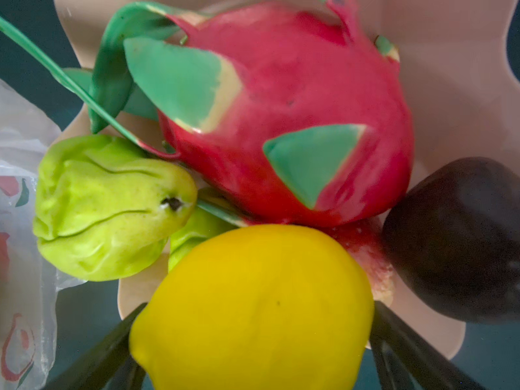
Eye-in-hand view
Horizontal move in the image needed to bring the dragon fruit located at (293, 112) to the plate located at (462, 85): right.
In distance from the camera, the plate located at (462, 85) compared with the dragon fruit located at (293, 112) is farther.
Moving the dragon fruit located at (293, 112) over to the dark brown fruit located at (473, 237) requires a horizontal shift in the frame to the right.
